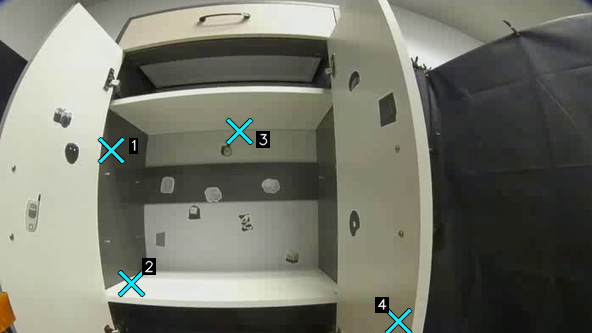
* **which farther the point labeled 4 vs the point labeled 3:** point labeled 3
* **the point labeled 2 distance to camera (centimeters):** 46.2
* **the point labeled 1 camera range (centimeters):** 50.1
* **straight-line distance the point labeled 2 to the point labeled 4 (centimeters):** 54.6
